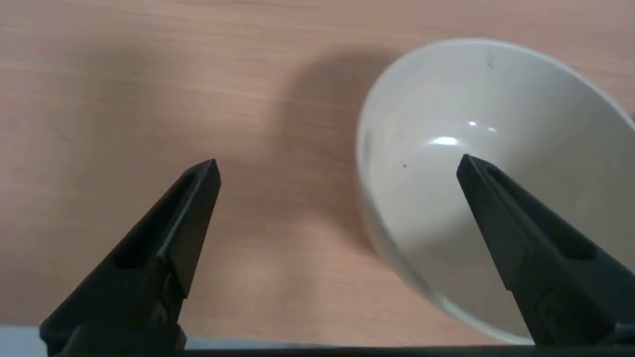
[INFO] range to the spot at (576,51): 22.1 cm
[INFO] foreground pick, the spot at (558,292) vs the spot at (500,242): The spot at (558,292)
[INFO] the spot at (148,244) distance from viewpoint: 8.4 cm
